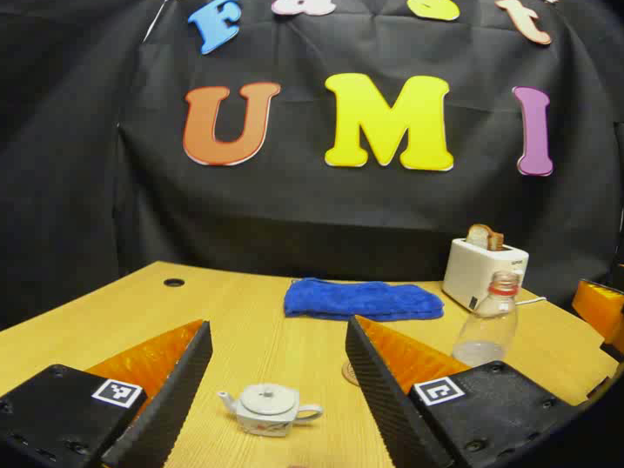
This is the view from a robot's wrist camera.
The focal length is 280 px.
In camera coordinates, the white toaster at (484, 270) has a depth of 49.5cm.
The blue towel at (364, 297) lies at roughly 55.2cm from the camera.
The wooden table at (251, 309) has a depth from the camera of 52.8cm.
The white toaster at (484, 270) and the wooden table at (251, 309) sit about 48.3cm from each other.
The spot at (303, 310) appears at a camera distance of 52.0cm.
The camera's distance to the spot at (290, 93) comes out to 66.3cm.
